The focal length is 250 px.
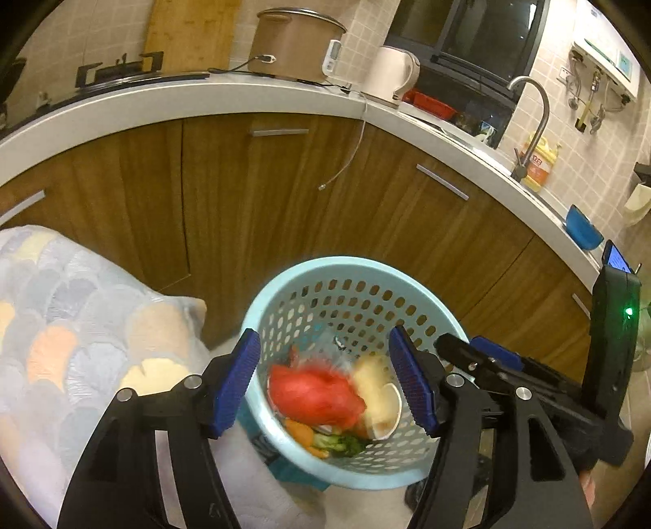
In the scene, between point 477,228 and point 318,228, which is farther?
point 318,228

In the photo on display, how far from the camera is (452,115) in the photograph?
0.85 meters

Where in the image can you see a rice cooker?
[293,41]

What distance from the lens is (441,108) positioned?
2.718ft

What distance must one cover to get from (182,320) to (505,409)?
0.646 ft

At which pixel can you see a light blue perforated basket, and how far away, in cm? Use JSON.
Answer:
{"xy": [285, 293], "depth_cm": 27.3}

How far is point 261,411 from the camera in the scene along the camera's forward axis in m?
0.16

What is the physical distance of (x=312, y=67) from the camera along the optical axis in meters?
0.53

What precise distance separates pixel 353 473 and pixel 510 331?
0.60 metres

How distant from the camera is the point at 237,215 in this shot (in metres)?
0.50

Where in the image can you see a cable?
[350, 161]

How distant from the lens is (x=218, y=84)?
26.2 centimetres

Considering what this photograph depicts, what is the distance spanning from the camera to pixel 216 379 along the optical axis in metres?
0.08

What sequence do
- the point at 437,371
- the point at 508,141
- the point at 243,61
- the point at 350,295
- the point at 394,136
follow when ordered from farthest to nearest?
the point at 508,141
the point at 243,61
the point at 394,136
the point at 350,295
the point at 437,371

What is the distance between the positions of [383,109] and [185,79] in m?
0.44

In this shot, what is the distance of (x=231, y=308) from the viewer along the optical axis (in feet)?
2.36

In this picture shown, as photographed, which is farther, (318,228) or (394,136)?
(318,228)

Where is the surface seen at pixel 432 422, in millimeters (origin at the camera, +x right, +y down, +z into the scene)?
(33, 47, 62)

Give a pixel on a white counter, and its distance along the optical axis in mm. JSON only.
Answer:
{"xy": [202, 97], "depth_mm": 260}

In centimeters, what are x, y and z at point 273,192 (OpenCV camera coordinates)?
(-11.8, -17.5, 54.0)

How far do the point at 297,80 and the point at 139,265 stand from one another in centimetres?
61.5
